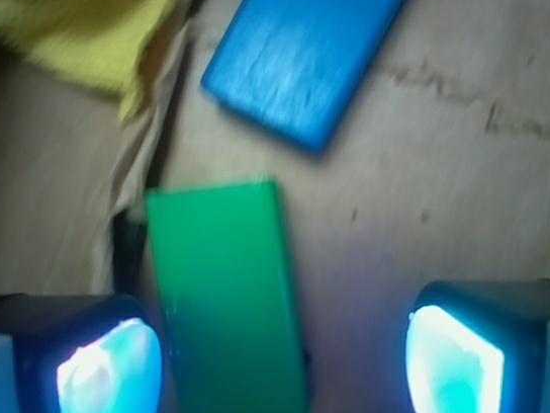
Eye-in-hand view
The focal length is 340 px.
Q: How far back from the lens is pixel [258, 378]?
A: approximately 2.9 inches
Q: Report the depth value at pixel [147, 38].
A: approximately 2.9 inches
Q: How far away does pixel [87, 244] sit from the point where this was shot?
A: approximately 3.5 inches
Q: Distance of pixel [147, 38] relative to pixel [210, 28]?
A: approximately 0.7 inches
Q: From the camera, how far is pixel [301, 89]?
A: approximately 2.6 inches
